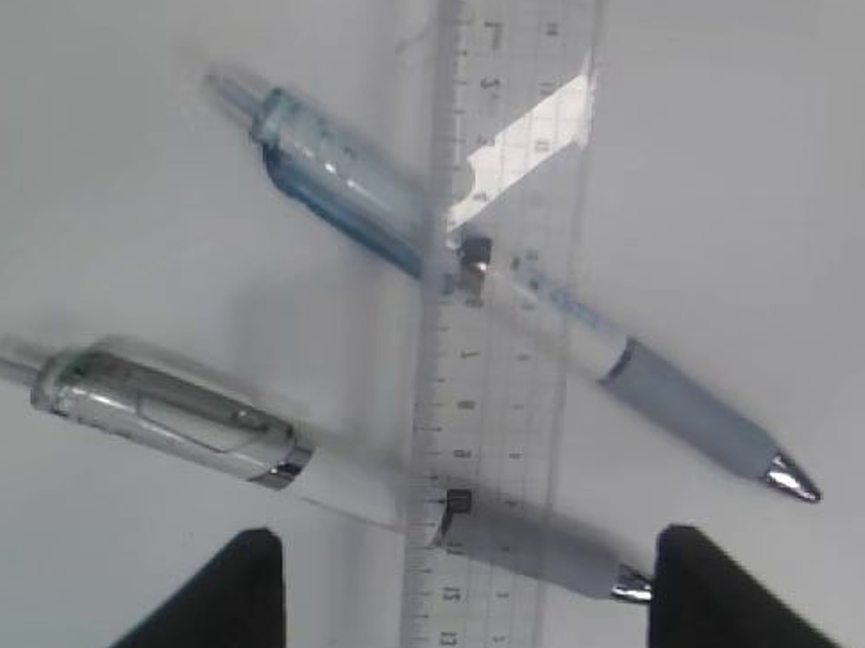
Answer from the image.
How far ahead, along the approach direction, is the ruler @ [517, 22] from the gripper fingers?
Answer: 7.4 cm
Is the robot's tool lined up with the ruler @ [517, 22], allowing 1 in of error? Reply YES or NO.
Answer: NO
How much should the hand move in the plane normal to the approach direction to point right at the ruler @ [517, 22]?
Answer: 0.9 cm right, 7.3 cm up
